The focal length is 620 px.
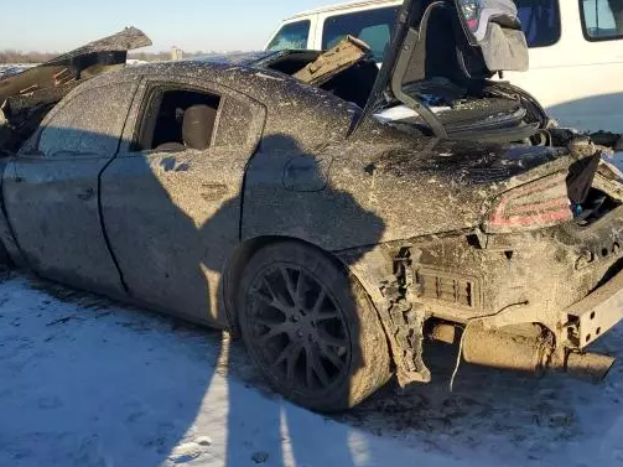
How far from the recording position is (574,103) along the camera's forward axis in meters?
6.77

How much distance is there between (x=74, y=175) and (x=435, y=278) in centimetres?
244

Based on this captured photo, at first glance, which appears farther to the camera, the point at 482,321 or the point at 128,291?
the point at 128,291

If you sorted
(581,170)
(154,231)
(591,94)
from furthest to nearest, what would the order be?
(591,94) → (154,231) → (581,170)

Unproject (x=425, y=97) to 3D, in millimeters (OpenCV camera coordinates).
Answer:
(625, -748, 3383)

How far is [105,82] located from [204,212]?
1.35 m

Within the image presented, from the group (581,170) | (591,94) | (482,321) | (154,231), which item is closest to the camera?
(482,321)

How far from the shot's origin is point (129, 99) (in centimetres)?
369

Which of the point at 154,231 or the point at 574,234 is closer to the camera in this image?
the point at 574,234

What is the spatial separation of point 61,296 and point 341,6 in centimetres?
568

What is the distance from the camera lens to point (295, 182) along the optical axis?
9.11 feet

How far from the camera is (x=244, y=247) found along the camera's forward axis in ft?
9.95

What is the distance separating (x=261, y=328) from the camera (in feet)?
10.1

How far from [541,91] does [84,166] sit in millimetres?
5266

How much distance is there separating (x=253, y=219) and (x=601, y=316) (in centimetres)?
155

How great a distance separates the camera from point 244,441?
9.01 ft

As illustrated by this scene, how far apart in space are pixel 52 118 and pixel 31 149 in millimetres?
292

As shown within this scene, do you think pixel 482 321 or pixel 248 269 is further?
pixel 248 269

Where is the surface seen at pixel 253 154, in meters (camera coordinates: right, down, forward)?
(-0.28, -0.39, 3.00)

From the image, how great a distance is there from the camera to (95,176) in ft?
12.1

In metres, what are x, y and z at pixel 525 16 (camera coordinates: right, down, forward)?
(2.42, -2.44, 6.96)

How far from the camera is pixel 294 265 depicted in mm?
2842

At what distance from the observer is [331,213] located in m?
2.66
